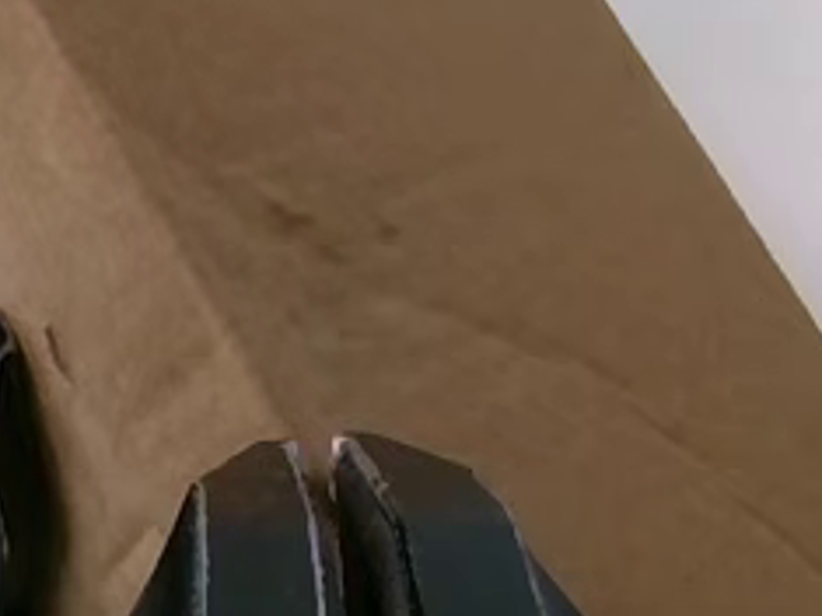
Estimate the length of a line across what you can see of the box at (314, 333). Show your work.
Physical span ≈ 7.6 cm
Opposite edges: (64, 496), (668, 104)
Span in pixels = √((668 - 64)² + (496 - 104)²) = 720 px
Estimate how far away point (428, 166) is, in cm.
12.8
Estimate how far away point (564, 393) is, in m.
0.12
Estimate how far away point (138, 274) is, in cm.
12.2
